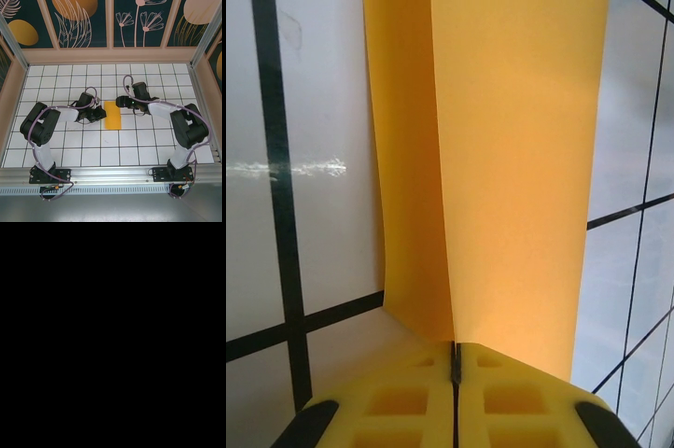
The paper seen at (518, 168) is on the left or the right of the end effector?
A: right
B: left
A
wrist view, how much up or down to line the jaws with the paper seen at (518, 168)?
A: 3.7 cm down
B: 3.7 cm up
B
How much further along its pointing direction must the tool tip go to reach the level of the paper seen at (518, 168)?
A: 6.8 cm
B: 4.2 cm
B
